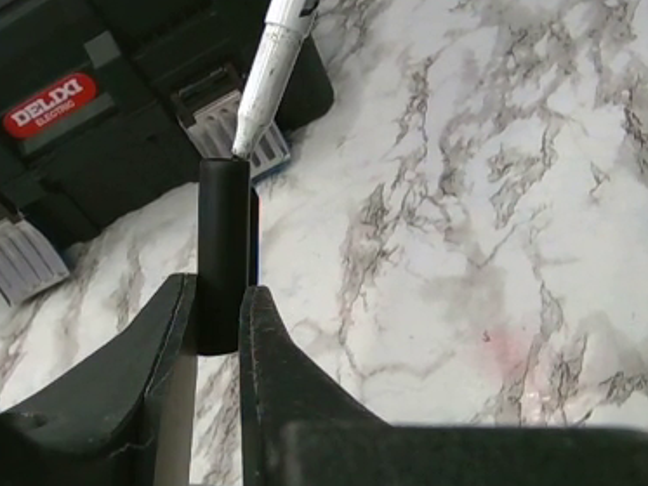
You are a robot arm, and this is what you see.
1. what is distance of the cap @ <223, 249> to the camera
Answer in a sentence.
The depth is 14.2cm.
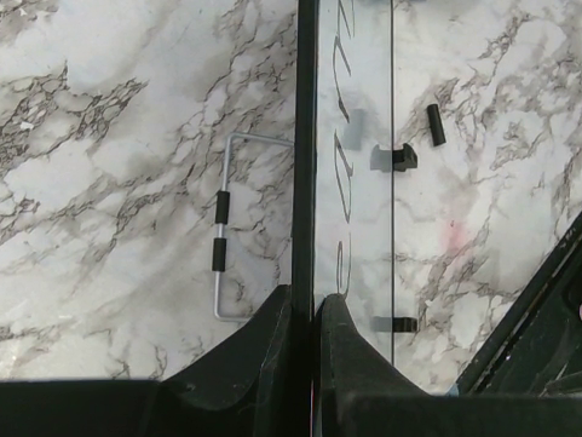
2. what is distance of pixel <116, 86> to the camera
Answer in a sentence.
The depth is 38.1cm.
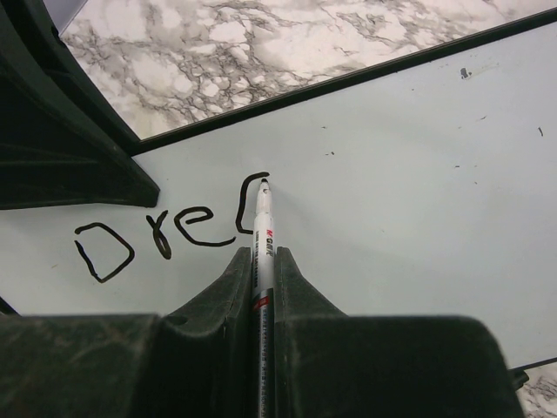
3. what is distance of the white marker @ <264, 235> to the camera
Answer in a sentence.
The depth is 14.8cm.
